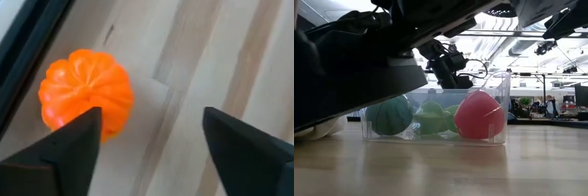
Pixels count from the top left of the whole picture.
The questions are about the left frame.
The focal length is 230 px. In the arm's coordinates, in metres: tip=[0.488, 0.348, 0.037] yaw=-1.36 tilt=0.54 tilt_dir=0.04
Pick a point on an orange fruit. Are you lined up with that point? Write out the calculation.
Orange fruit: pixel (86, 94)
Going straight down, the gripper lands at: (147, 119)
Offset right in the image: about -0.034 m
Offset up in the image: about 0.012 m
Image right, in the arm's axes = (cos(yaw), sin(yaw)) = (cos(-1.36), sin(-1.36)) = (0.209, -0.978)
Image up, in the arm's axes = (-sin(yaw), cos(yaw)) = (0.978, 0.209)
Move = offset right * image right + offset up * image up = -0.034 * (0.209, -0.978) + 0.012 * (0.978, 0.209) = (0.005, 0.036) m
Target = tip + move = (0.488, 0.348) + (0.005, 0.036) = (0.493, 0.384) m
Distance to move = sqrt(0.005^2 + 0.036^2) = 0.036 m
Lined up (within 0.02 m)? 0.036 >= 0.02, so no
